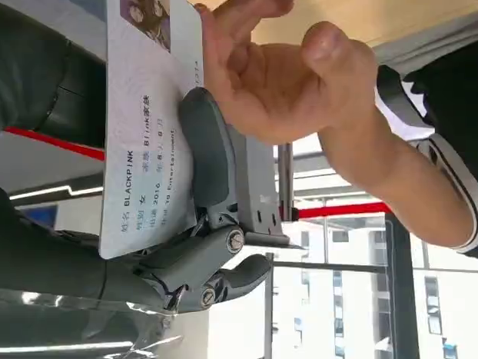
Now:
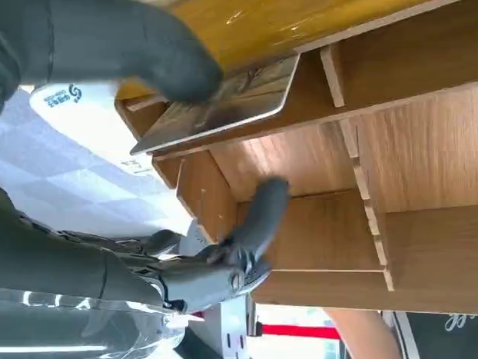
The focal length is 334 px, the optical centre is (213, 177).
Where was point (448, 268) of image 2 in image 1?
out of view
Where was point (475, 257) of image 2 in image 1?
out of view
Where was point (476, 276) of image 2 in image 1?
out of view
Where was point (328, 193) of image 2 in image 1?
out of view
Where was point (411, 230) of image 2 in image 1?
out of view
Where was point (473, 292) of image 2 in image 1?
out of view
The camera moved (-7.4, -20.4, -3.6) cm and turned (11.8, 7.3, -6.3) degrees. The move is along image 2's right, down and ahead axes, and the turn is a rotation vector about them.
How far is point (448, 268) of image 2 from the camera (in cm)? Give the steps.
In image 1: out of view, so can't triangulate
Estimated depth ≈ 18.9 cm
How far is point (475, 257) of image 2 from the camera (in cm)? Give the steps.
In image 1: out of view, so can't triangulate
Estimated depth ≈ 18.5 cm
